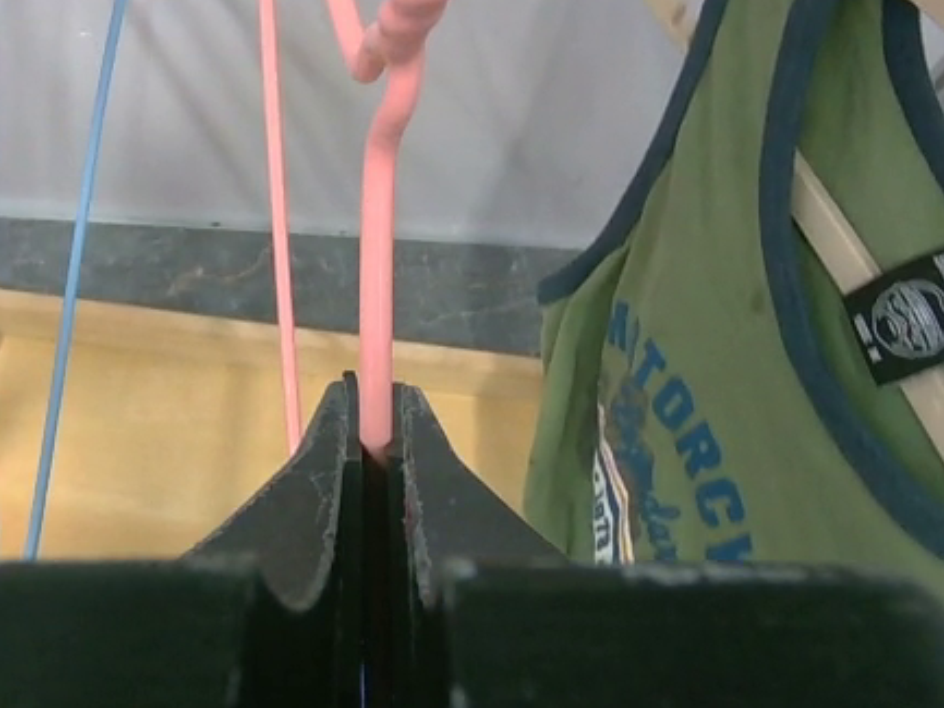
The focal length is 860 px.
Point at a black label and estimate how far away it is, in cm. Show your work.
Pixel: (925, 314)
Edges: (906, 265), (942, 362)
Apparent size = √((942 - 906)² + (362 - 265)²) = 103 px
True size ≈ 3.6 cm
Distance = focal length × true size / apparent size = 860 × 3.6 / 103 = 30.1 cm
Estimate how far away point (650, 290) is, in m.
0.426
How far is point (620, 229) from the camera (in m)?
0.457
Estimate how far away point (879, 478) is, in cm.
30.0
